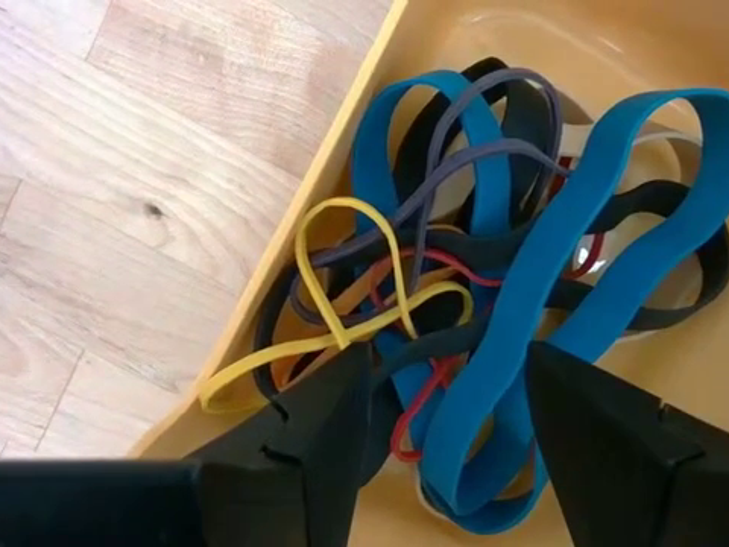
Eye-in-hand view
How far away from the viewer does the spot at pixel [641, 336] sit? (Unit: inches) 6.5
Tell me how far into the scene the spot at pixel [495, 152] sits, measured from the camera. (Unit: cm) 12.5
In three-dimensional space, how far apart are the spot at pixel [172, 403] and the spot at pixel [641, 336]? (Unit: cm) 17.2
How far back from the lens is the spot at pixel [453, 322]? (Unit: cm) 14.7
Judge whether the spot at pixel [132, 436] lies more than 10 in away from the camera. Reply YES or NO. NO
